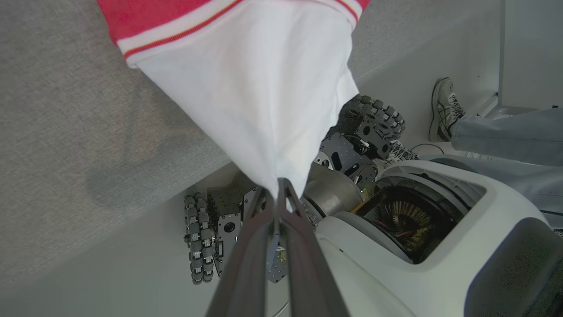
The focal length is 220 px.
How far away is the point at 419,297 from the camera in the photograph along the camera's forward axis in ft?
0.616

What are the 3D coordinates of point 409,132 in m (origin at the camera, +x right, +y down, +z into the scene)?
(0.554, -0.091, 0.924)

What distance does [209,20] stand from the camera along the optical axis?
0.438 feet

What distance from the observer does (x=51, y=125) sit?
143mm

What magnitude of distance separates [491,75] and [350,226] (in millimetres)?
1427

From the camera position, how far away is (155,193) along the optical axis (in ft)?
0.661

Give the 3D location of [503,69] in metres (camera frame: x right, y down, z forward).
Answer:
(1.088, -0.414, 0.999)

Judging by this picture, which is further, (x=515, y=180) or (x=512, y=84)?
(x=512, y=84)

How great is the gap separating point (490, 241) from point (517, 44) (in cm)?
123.5

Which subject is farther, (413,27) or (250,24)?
(413,27)

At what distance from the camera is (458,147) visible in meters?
0.880

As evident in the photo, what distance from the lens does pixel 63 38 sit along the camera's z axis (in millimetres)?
130

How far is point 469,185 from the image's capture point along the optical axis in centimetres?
26.4

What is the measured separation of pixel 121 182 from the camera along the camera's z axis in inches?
7.13

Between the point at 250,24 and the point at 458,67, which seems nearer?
the point at 250,24

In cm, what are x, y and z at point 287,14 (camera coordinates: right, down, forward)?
(0.5, -8.7, 13.5)

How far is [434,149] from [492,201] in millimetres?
926

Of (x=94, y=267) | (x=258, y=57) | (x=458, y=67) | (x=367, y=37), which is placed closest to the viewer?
(x=258, y=57)

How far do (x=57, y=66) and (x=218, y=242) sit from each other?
1.317ft

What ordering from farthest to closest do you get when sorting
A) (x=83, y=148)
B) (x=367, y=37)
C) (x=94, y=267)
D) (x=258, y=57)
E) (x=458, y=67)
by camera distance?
(x=458, y=67)
(x=94, y=267)
(x=367, y=37)
(x=83, y=148)
(x=258, y=57)

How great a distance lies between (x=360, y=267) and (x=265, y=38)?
23.7 centimetres

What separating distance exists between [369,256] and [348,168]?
423mm

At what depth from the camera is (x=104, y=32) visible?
13.8 centimetres
